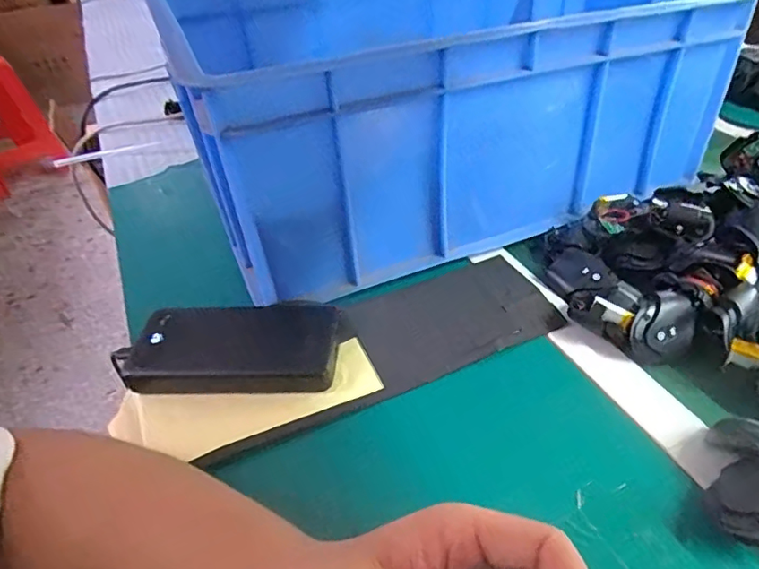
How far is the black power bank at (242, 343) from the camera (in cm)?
40.5
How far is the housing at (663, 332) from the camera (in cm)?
39.8
